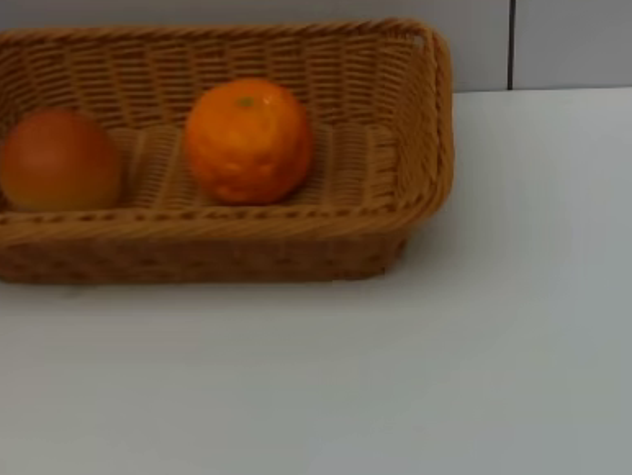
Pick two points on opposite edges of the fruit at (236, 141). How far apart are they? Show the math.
True span ≈ 7.0 cm
Opposite edges: (185, 141), (311, 141)
Apparent span = 311 - 185 = 126 px
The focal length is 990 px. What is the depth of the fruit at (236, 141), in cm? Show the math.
Distance = focal length · true span / apparent span = 990 · 7.0 / 126 = 55.0 cm
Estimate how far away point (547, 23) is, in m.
0.635
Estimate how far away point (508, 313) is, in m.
0.528
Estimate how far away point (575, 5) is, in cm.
62.7
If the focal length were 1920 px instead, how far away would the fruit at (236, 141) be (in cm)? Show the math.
Distance = focal length · true span / apparent span = 1920 · 7.0 / 126 = 106.7 cm
